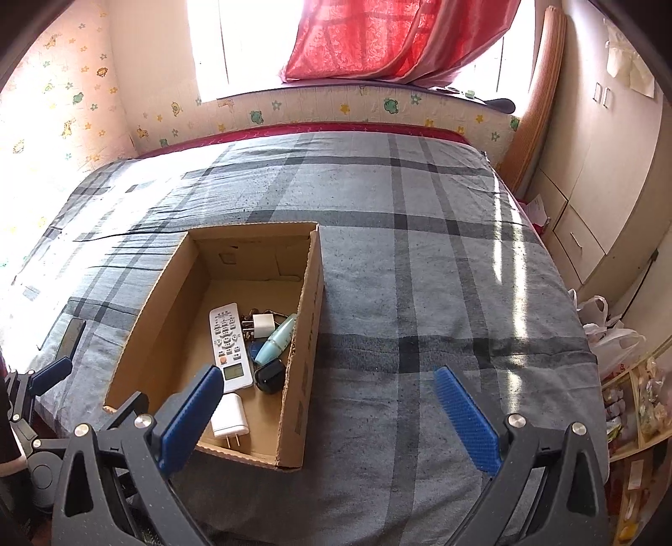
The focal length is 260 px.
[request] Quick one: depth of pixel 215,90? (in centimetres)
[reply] 106.6 centimetres
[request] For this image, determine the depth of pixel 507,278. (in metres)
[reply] 0.402 metres
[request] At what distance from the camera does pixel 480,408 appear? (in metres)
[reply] 0.073 metres
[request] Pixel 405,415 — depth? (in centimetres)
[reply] 28.1 centimetres
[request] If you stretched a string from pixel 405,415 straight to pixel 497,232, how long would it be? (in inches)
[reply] 17.7 inches
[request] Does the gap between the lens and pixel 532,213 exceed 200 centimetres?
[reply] no
